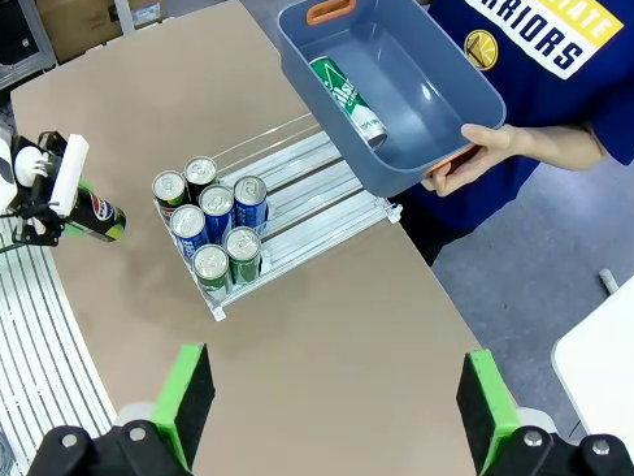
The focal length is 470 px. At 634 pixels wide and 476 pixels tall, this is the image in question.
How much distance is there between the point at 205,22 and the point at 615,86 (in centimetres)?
87.3

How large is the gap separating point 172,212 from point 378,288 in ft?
1.217

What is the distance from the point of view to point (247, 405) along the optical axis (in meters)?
0.709

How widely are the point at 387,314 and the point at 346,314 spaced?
0.072 meters

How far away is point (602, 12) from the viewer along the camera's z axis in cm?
47.3

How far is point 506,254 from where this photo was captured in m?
1.872

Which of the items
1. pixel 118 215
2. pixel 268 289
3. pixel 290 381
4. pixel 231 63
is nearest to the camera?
pixel 118 215

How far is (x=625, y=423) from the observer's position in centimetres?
76.4

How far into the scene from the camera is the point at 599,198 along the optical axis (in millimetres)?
2042

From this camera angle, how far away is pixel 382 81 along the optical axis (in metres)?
0.667

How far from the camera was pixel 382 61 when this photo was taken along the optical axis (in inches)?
26.50

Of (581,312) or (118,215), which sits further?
(581,312)

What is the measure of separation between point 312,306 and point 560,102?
0.511 m

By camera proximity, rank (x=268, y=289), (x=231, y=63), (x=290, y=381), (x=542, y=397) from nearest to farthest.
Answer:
(x=290, y=381) < (x=268, y=289) < (x=231, y=63) < (x=542, y=397)

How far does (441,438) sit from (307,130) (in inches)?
24.59

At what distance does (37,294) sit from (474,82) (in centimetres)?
90.5

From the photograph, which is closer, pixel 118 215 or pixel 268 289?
pixel 118 215

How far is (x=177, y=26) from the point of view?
986 mm

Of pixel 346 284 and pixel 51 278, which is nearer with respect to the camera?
pixel 346 284

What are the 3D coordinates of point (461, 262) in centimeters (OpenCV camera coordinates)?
(58.8, 9.9, 183.9)

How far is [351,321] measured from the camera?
777 mm

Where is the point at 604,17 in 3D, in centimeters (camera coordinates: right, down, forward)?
(37.0, -28.3, 47.4)

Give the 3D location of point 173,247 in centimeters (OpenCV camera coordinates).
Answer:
(-25.1, 1.8, 79.3)
